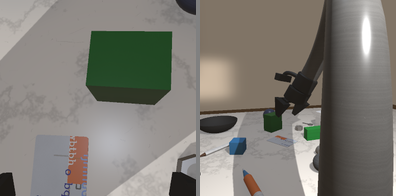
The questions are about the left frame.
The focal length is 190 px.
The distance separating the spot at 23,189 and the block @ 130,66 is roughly 15.4 cm.
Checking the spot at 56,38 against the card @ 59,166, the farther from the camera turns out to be the spot at 56,38.
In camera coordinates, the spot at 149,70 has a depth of 12.3 cm.
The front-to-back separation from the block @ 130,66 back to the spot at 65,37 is 7.9 cm.
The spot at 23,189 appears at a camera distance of 17.9 cm.
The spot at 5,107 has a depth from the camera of 19.8 cm.
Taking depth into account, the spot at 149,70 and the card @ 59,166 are 12.2 cm apart.
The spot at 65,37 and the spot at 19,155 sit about 13.4 cm from each other.
